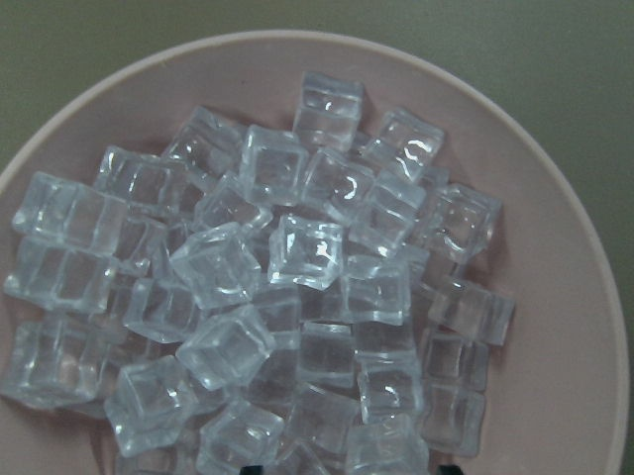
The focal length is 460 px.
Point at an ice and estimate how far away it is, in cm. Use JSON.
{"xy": [329, 111], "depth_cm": 17.6}
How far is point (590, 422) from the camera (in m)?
0.147
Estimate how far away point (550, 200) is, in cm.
16.0
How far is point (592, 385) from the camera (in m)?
0.149
